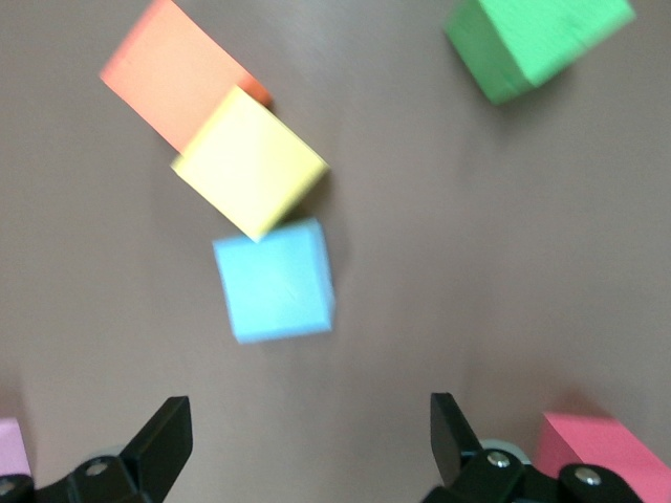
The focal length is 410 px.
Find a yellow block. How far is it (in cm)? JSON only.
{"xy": [245, 161], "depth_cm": 22.7}
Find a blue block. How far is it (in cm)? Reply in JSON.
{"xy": [276, 278], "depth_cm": 24.1}
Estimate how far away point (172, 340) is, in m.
0.315
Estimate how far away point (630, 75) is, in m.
0.267
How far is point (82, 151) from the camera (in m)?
0.288
